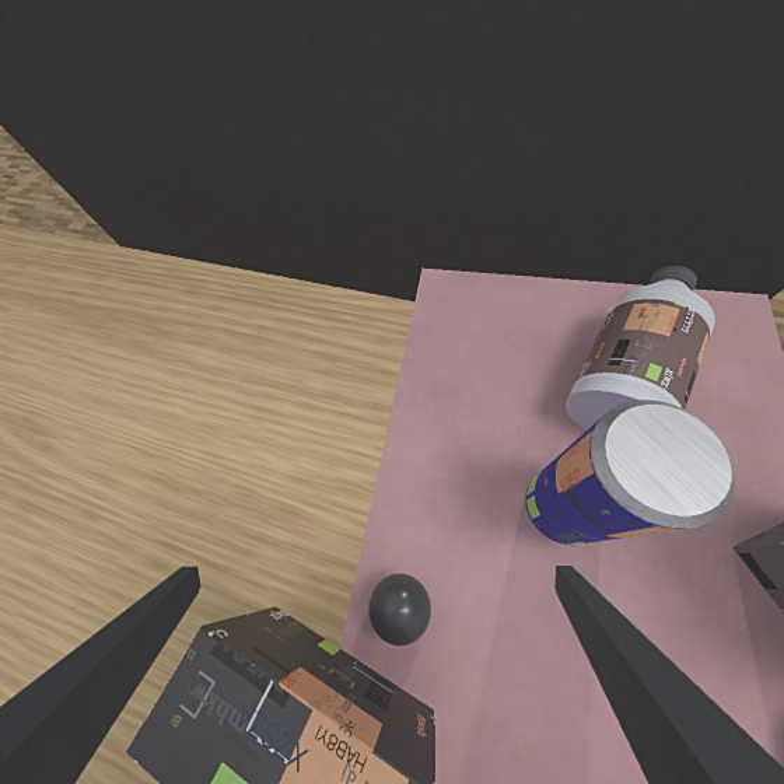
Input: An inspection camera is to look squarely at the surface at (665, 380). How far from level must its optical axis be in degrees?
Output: 74°
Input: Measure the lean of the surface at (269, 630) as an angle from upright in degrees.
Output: 0°
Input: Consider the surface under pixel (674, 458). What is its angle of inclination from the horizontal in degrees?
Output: 0°
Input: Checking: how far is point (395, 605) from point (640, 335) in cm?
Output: 23 centimeters
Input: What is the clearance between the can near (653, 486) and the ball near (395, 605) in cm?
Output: 9 centimeters
